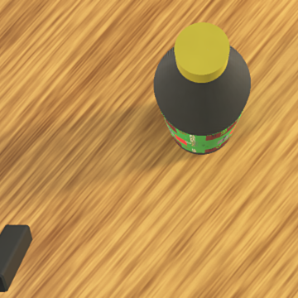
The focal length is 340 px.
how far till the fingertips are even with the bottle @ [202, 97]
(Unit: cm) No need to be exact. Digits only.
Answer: 12
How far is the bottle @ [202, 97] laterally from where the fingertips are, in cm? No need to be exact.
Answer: right by 2
